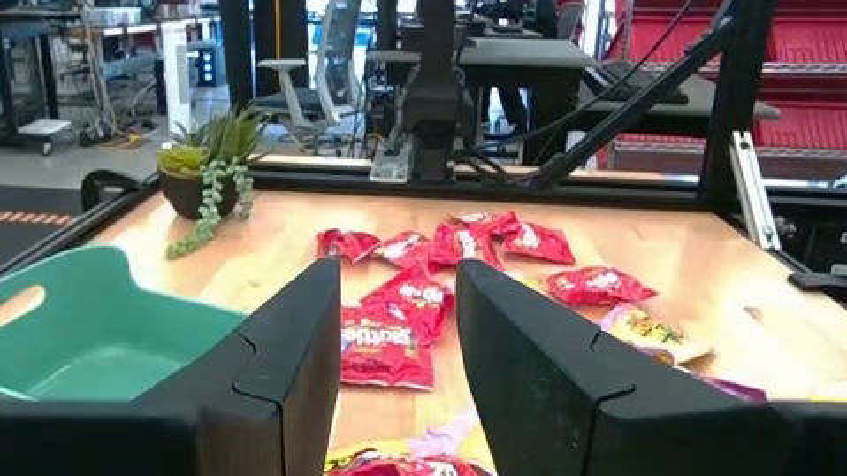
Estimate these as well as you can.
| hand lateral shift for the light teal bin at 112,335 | left: 0.186 m |
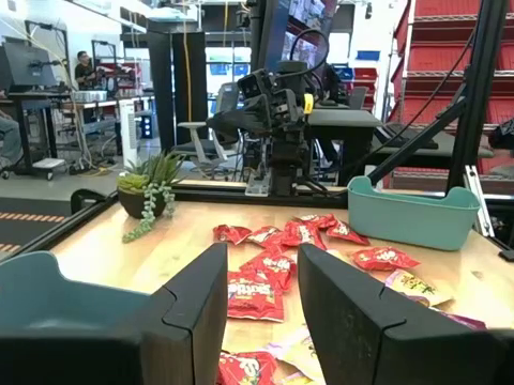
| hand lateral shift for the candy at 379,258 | right: 0.192 m |
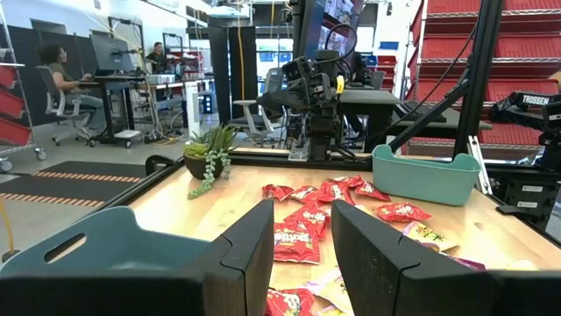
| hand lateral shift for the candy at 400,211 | right: 0.195 m |
